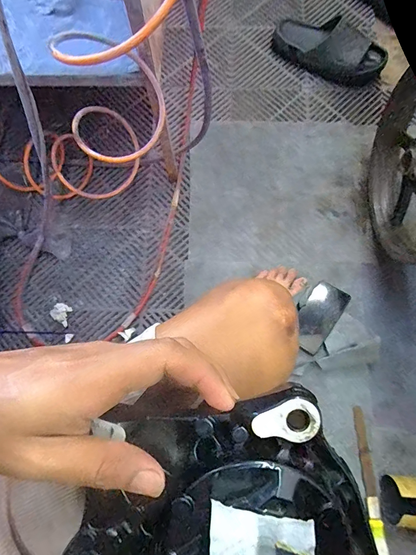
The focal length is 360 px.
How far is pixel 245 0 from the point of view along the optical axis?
94.7cm

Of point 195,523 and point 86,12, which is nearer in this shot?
point 195,523

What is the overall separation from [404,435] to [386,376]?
11.7 centimetres

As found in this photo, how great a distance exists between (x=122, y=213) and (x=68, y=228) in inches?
5.10

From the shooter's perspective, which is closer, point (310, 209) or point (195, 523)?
point (195, 523)

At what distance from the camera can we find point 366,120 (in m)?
0.88

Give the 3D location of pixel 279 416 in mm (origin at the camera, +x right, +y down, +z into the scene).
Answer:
(35, 69, 176)

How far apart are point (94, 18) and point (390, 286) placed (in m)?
0.77

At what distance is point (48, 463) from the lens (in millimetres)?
163

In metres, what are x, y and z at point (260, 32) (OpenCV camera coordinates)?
(0.139, -0.648, 0.943)

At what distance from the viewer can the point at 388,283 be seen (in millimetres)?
788

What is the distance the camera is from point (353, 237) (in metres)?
0.81

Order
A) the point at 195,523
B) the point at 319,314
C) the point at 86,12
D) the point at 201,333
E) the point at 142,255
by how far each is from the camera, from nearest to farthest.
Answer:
the point at 195,523 → the point at 201,333 → the point at 86,12 → the point at 319,314 → the point at 142,255

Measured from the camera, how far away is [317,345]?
720mm

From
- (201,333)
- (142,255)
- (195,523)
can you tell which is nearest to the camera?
(195,523)

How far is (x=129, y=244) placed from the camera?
0.83 metres

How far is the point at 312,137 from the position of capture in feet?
2.84

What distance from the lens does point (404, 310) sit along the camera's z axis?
774 millimetres

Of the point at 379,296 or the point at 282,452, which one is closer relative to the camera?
the point at 282,452

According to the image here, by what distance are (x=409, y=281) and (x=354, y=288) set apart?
123mm

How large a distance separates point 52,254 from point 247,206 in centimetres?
46.0

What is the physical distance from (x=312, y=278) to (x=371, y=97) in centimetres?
49.3

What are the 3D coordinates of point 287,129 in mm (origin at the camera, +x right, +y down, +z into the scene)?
(198, -366, 880)
